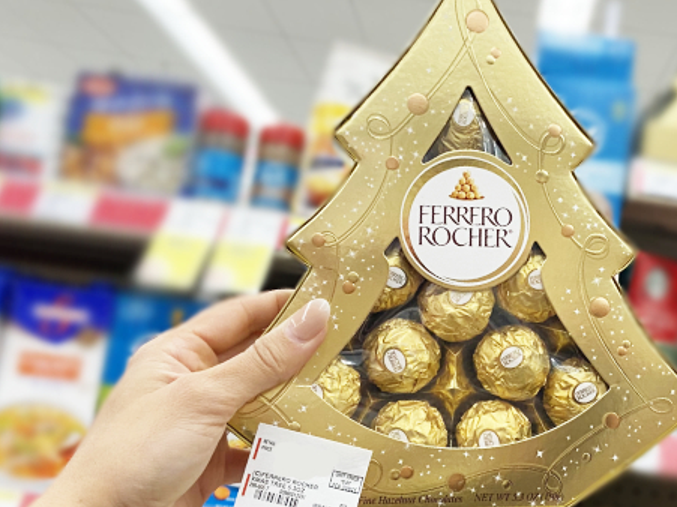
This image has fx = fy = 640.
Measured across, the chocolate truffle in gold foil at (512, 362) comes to 0.032 m.
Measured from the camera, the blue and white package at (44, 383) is 0.535 m away.
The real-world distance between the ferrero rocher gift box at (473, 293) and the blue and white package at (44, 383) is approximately 0.442 m.
